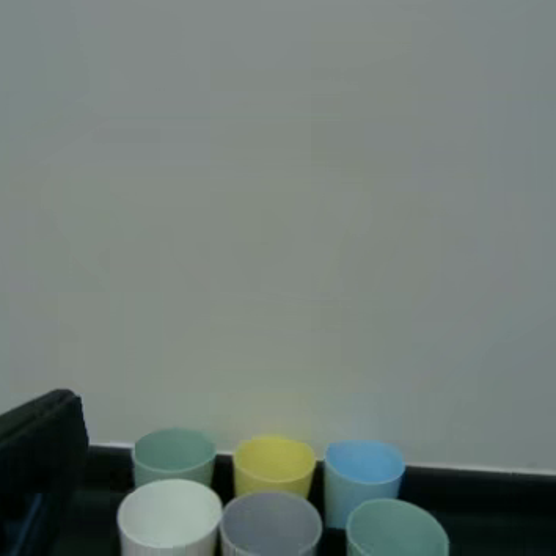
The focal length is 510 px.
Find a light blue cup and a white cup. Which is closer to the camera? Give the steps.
Light blue cup: at (365, 464), depth ≈ 49.2 cm
White cup: at (170, 511), depth ≈ 40.3 cm
Compare the depths: 40.3 < 49.2
Closer to the camera: white cup
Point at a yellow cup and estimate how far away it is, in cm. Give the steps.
Pixel: (274, 459)
Edges: (234, 465), (314, 467)
Size in pixels = sqrt((314 - 234)^2 + (467 - 465)^2) = 80 px
Physical size ≈ 7.3 cm
Distance = focal length * physical size / size in pixels = 510 * 7.3 / 80 = 46.5 cm
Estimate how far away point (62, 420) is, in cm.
9.1
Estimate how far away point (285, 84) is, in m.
0.453
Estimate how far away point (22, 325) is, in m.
0.496
